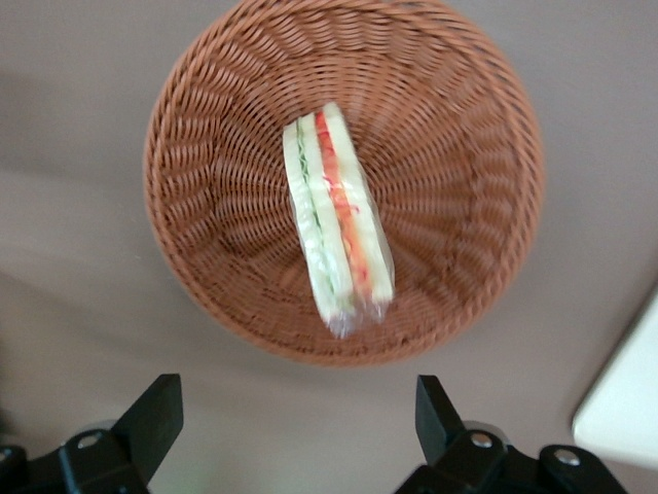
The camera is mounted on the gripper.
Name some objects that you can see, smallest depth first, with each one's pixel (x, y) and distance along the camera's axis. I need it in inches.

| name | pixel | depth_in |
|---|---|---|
| wrapped sandwich | [350, 266] | 9.8 |
| brown wicker basket | [446, 136] | 12.3 |
| white plastic object | [617, 420] | 16.7 |

